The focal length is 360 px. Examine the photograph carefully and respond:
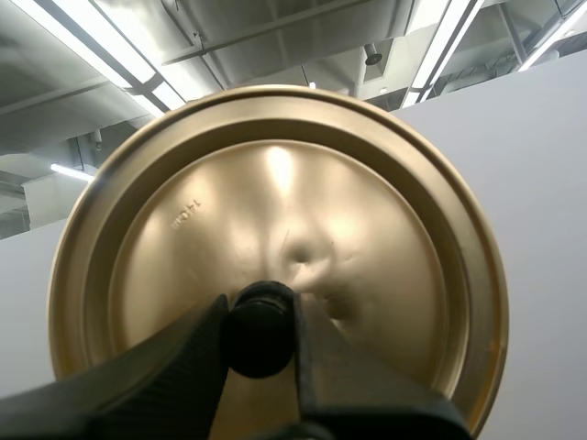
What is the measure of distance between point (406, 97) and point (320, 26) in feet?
4.578

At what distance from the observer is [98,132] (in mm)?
3393

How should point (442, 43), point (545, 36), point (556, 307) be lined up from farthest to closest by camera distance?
point (545, 36), point (442, 43), point (556, 307)

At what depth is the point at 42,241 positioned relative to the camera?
0.406m

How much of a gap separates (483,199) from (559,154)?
0.278 ft

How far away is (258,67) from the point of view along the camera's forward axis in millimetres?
2248

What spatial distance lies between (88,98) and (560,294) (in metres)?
2.635

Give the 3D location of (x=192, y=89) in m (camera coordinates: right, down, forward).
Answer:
(-0.705, -0.849, 2.322)

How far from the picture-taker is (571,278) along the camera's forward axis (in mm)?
341

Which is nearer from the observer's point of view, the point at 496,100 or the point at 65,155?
the point at 496,100

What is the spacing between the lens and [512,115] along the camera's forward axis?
0.362m

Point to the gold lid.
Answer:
(276,192)

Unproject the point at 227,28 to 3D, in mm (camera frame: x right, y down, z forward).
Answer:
(-389, -1027, 1910)

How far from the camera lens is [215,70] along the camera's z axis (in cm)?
219.5

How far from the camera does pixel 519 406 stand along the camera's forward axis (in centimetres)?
35.8

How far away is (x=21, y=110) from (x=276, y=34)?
1.680 m

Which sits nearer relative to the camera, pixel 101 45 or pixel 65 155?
pixel 101 45

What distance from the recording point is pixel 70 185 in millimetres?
3621
